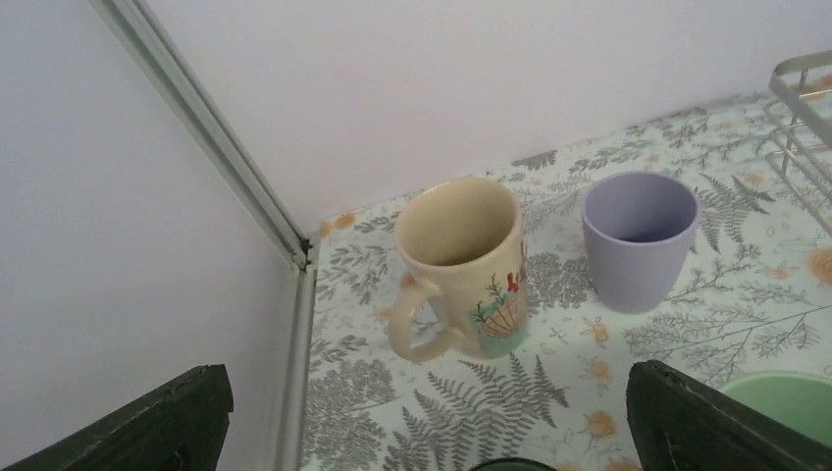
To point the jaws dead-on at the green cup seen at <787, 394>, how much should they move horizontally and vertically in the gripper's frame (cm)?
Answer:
right 16.6 cm, down 7.6 cm
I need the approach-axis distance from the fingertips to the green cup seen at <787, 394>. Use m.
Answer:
~0.074 m
